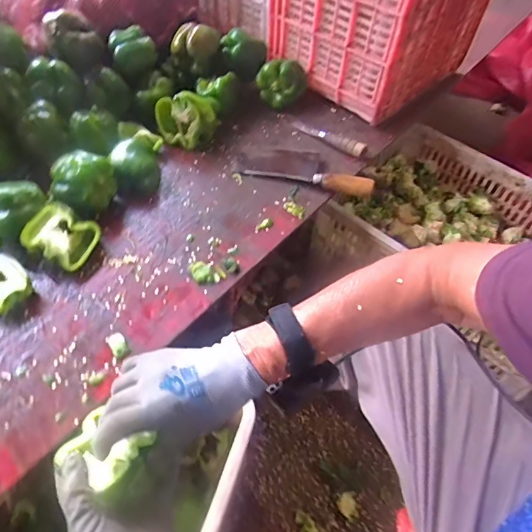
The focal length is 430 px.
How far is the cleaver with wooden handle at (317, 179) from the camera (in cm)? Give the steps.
Edges: (239, 170), (371, 193)
True size parallel to the image plane ≈ 23.7 cm
Size in pixels = √((371 - 239)² + (193 - 170)²) = 134 px
Depth = focal length × true size / size in pixels = 430 × 23.7 / 134 = 76.1 cm
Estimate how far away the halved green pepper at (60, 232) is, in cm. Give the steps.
Edges: (28, 221), (89, 256)
True size parallel to the image plane ≈ 10.4 cm
Size in pixels = √((89 - 28)² + (256 - 221)²) = 70 px
Depth = focal length × true size / size in pixels = 430 × 10.4 / 70 = 63.9 cm
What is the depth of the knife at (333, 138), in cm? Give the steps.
Edges: (291, 124), (366, 152)
True size parallel to the image plane ≈ 15.1 cm
Size in pixels = √((366 - 291)² + (152 - 124)²) = 80 px
Depth = focal length × true size / size in pixels = 430 × 15.1 / 80 = 81.2 cm
